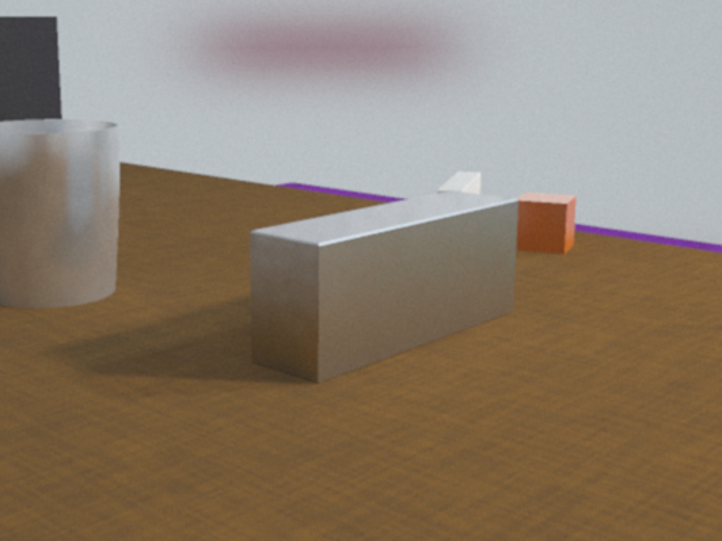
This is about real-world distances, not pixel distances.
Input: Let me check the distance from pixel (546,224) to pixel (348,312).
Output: 29.0 centimetres
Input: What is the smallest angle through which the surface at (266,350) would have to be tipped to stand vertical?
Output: 0 deg
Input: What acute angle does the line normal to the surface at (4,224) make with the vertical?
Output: 86 deg
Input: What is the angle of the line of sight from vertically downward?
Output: 76 deg
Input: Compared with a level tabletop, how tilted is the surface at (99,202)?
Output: 86 deg
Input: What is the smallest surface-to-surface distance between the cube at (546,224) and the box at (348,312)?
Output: 14.4 centimetres
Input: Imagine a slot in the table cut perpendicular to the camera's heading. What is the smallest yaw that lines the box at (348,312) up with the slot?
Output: 50 deg
